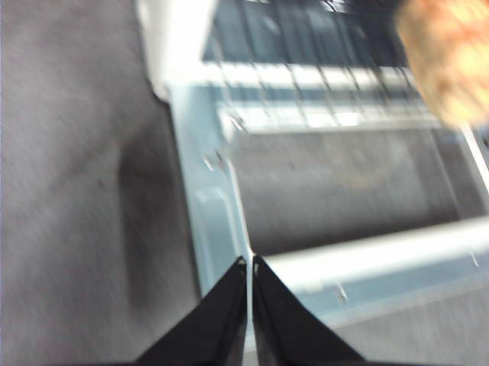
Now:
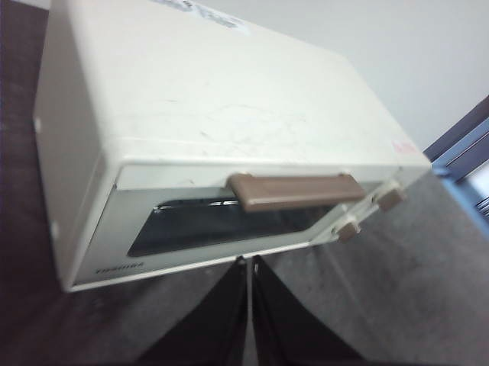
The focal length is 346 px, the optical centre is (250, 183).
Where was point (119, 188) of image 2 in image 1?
out of view
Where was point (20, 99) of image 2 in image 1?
out of view
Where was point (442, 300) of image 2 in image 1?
out of view
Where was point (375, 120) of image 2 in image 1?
out of view
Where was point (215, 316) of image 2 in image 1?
on the gripper
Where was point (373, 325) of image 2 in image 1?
out of view
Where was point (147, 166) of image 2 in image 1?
out of view
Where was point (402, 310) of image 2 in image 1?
out of view
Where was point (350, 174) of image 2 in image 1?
out of view
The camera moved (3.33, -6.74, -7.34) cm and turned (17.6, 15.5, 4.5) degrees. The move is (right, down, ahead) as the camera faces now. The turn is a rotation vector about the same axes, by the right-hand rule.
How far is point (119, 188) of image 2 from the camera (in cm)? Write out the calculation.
Match in image 1: out of view, so can't triangulate
Depth by eye ≈ 20.6 cm
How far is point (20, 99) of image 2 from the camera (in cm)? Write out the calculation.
Match in image 1: out of view, so can't triangulate
Depth by eye ≈ 42.7 cm
